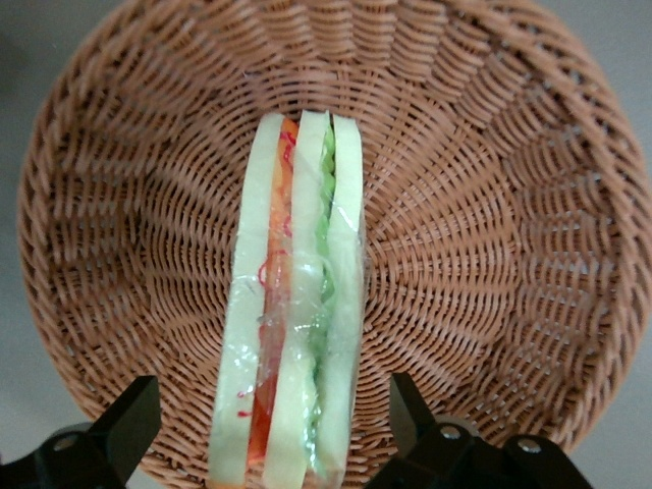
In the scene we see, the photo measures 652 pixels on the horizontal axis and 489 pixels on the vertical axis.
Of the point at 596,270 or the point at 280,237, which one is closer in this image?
the point at 280,237

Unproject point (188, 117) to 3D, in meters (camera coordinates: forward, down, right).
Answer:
(0.211, -0.071, -0.075)

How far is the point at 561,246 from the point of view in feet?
0.61

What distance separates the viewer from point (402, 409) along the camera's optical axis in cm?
12.6

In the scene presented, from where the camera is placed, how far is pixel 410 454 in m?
0.10

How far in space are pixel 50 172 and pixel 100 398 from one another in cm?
12.3

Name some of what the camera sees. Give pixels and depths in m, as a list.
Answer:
- basket (489, 203): 0.205 m
- sandwich (295, 306): 0.141 m

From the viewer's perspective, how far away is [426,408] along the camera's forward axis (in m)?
0.12

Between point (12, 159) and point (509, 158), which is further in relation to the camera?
point (12, 159)

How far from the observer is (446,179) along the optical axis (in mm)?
207

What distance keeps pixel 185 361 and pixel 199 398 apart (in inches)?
0.99

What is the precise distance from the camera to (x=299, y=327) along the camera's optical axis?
13.9cm

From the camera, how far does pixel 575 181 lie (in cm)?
16.9

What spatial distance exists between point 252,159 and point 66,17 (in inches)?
5.76

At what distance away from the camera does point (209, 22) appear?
16.9cm

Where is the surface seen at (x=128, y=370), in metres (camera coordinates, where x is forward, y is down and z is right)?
(0.229, 0.070, -0.116)

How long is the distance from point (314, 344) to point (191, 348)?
138 mm

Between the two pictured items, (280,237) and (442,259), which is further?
(442,259)
